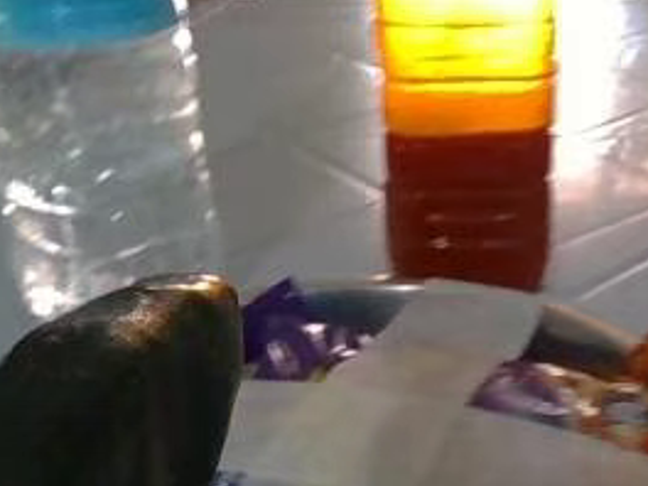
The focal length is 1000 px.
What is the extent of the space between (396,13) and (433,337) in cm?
10.5

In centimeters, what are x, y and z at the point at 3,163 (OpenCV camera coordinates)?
(-8.9, -2.2, 30.3)

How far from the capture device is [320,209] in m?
0.43

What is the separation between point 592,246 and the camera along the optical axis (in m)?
0.38

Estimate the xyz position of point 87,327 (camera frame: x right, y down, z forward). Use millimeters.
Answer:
(-18, 7, 82)

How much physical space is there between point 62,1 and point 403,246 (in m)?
0.13

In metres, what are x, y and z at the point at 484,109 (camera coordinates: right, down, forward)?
(0.050, -0.041, 0.309)

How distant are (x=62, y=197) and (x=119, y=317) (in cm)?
23.0

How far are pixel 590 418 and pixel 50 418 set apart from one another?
0.540 ft

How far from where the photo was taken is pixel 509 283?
33.3 cm

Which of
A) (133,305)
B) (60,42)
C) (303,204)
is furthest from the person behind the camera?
(303,204)

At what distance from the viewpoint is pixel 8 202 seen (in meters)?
0.31

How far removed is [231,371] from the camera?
10.1 centimetres

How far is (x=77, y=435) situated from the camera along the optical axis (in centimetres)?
6.9

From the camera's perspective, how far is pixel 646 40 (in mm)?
657

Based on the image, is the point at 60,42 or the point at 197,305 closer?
the point at 197,305

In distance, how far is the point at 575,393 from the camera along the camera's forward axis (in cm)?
22.1

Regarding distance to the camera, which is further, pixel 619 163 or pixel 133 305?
pixel 619 163

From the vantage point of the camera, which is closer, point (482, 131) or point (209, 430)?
point (209, 430)

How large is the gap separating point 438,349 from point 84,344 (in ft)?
0.58

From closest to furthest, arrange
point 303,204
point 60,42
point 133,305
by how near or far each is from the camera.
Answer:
point 133,305, point 60,42, point 303,204

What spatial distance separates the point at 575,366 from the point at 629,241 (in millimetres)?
146

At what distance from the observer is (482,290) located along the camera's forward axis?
0.28 meters
